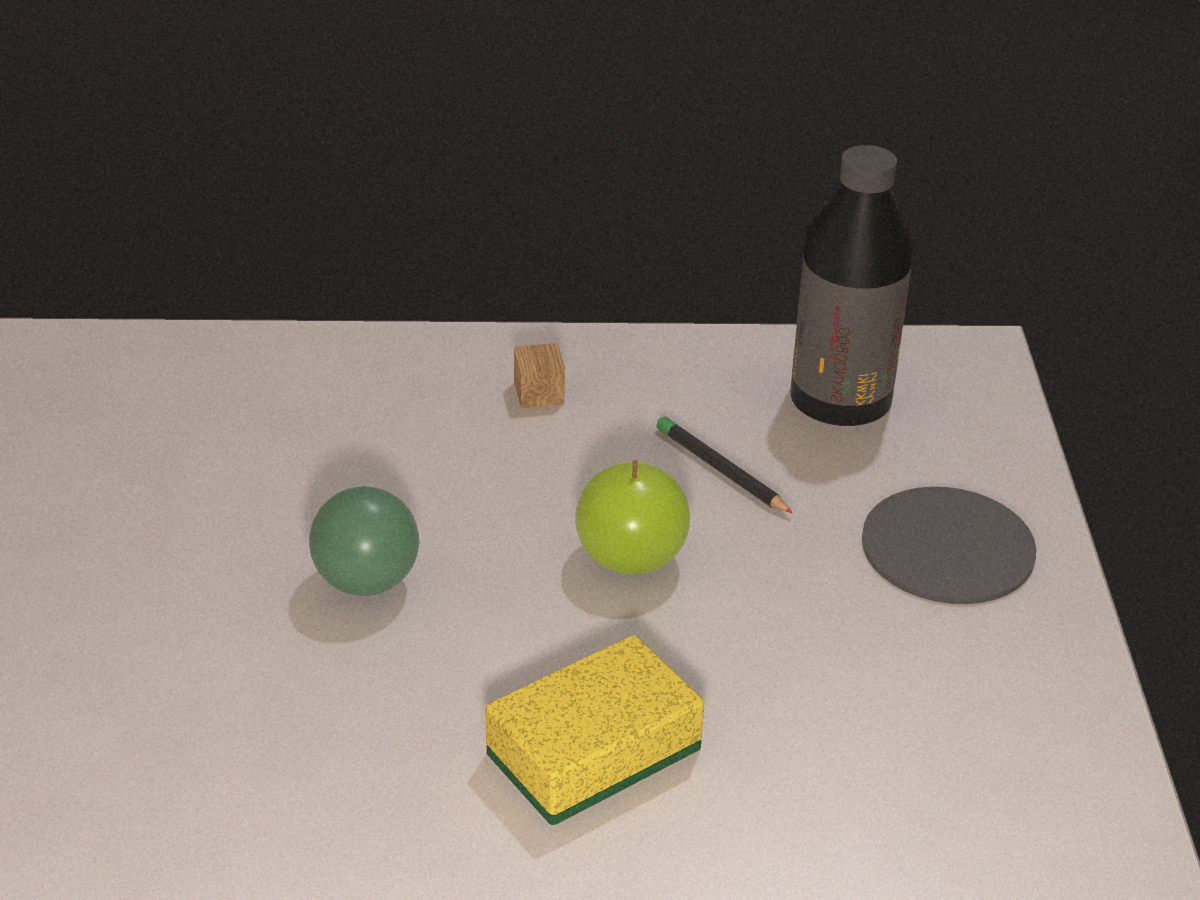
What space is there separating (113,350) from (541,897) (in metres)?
0.496

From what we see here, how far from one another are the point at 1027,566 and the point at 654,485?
208 millimetres

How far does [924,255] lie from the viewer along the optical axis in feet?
8.750

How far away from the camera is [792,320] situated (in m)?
2.536

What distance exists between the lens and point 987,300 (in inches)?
101.71

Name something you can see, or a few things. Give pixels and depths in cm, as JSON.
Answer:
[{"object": "bottle", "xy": [853, 295], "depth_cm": 110.9}, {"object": "cube", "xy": [539, 375], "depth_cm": 115.9}]

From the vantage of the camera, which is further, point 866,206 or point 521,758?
point 866,206

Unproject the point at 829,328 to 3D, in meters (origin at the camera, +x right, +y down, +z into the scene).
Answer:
(0.130, -0.069, 1.127)

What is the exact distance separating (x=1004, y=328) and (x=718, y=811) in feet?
1.482

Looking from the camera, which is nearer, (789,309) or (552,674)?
(552,674)

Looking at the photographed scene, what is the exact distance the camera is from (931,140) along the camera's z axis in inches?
114.92

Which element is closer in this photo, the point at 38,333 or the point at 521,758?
the point at 521,758

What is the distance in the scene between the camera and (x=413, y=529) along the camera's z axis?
1.021m

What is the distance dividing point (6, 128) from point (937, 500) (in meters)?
2.124

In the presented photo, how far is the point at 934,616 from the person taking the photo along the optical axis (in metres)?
1.036

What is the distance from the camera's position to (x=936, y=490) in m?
1.112

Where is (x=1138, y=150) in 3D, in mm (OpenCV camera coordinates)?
(788, -438, 2909)

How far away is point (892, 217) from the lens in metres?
1.098
